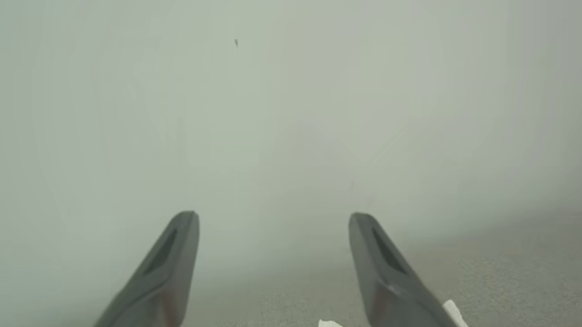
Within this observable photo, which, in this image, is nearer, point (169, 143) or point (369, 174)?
point (169, 143)

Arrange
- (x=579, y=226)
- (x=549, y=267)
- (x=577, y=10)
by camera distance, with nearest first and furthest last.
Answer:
1. (x=549, y=267)
2. (x=579, y=226)
3. (x=577, y=10)

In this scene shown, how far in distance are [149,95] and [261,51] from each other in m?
0.14

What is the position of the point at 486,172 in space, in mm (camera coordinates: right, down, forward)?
(323, 16, 639)

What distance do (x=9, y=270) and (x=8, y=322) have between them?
86 millimetres

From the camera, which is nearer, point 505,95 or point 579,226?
point 579,226

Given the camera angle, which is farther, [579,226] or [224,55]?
[579,226]

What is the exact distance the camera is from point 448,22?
537 millimetres

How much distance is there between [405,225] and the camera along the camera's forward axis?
0.62 m

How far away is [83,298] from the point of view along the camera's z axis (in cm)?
48.1

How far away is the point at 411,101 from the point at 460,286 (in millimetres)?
271

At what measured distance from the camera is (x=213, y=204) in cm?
50.4

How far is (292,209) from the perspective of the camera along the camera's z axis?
546 mm

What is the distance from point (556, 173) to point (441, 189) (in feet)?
0.79

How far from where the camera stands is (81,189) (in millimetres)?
443

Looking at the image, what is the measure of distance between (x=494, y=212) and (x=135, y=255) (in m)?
0.61

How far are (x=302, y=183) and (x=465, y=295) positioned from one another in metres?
0.25

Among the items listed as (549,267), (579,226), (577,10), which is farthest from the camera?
(577,10)

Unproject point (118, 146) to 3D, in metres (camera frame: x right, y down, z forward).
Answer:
(-0.210, -0.022, 0.445)

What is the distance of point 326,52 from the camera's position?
49.5cm

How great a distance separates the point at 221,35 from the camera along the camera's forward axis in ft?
1.48

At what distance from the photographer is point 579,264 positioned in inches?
16.86

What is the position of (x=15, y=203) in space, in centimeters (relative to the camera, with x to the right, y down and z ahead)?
(-33.8, 4.7, 42.2)
